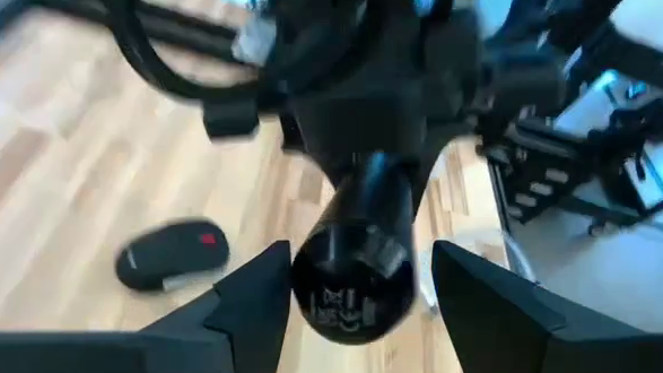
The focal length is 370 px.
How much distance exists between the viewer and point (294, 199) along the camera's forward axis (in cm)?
47.6

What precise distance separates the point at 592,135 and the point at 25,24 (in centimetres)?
92.1

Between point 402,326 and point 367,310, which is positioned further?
point 402,326

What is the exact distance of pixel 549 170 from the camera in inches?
27.13

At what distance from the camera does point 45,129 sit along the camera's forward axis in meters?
0.426

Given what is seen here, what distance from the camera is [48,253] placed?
34.3 cm

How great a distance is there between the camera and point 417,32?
0.458ft

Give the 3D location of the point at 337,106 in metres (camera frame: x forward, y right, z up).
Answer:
(0.142, 0.002, 0.031)

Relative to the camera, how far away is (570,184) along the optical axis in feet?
2.298

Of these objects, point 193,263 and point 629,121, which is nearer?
point 193,263

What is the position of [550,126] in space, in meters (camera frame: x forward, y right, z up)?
(0.675, 0.406, 0.112)

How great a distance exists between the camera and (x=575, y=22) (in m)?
0.487

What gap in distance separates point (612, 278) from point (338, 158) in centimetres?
196.3

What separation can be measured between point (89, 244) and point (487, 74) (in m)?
0.382

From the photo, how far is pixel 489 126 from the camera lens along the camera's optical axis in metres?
0.637

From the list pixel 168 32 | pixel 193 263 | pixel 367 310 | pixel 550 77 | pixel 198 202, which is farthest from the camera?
pixel 168 32

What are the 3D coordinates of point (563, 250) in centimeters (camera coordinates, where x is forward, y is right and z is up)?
(161.2, 103.6, -28.6)

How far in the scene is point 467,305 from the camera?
0.085 metres

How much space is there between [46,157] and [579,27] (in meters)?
0.678

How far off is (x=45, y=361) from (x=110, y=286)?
367 millimetres

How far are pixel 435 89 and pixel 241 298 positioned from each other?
110 mm

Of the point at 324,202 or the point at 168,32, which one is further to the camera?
the point at 168,32

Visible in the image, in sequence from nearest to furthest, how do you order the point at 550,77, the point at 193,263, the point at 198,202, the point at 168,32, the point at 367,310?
the point at 367,310, the point at 550,77, the point at 193,263, the point at 198,202, the point at 168,32
